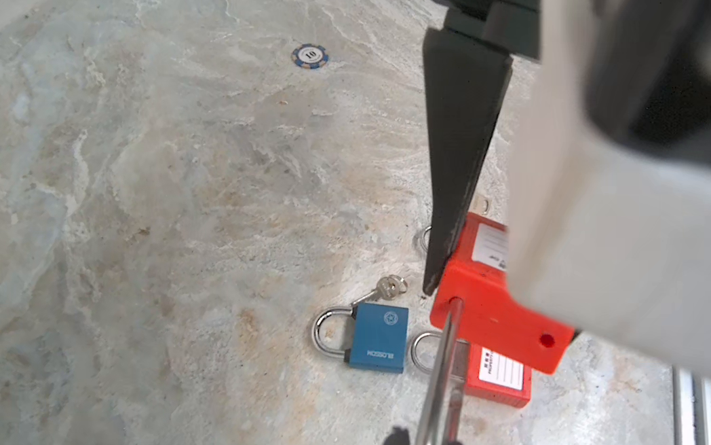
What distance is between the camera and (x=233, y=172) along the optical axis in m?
0.44

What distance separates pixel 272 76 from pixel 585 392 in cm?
41.7

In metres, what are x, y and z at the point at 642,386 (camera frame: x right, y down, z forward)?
(0.219, 0.117, 0.326)

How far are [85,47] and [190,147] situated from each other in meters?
0.19

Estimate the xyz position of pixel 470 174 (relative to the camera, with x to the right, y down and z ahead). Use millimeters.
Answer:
(31, -12, 119)

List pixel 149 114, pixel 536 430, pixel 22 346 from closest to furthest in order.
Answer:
pixel 536 430, pixel 22 346, pixel 149 114

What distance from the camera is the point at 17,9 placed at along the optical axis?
0.57 meters

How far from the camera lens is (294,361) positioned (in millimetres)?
344

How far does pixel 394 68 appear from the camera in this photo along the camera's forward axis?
52.0 cm

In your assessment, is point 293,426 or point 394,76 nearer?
point 293,426

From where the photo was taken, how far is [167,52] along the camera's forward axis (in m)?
0.53

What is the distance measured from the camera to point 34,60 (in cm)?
51.8

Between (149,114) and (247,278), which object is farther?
(149,114)

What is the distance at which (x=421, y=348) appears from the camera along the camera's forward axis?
0.34m

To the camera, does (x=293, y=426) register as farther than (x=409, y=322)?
No

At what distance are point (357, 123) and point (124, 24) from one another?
0.30 m

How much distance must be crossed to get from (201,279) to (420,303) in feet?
0.56

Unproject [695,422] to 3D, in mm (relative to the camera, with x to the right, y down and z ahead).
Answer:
(254, 139, 314)

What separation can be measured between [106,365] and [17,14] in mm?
446

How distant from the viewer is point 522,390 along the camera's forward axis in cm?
30.7

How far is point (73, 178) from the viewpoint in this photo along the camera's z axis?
0.43 meters

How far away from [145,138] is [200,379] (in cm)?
23.1

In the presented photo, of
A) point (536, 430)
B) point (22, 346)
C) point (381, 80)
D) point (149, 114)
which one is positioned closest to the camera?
point (536, 430)
